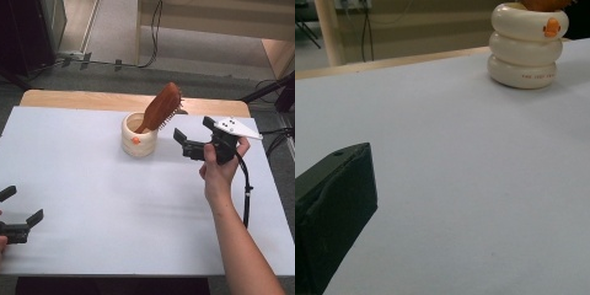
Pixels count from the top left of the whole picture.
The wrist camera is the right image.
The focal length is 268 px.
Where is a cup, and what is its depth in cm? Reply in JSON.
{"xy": [528, 47], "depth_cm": 34.4}
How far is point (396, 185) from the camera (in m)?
0.21
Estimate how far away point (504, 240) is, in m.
0.17
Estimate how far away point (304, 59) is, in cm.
241.0
